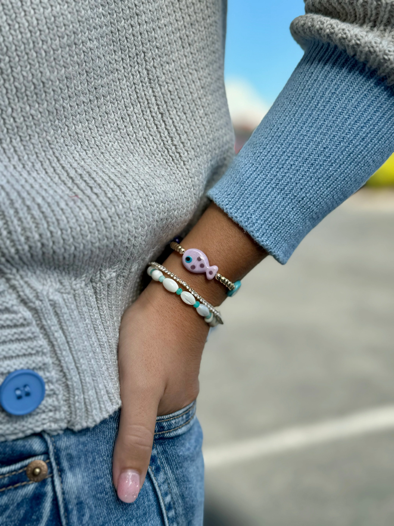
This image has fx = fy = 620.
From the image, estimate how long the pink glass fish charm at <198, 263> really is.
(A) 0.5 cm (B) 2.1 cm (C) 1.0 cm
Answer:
B
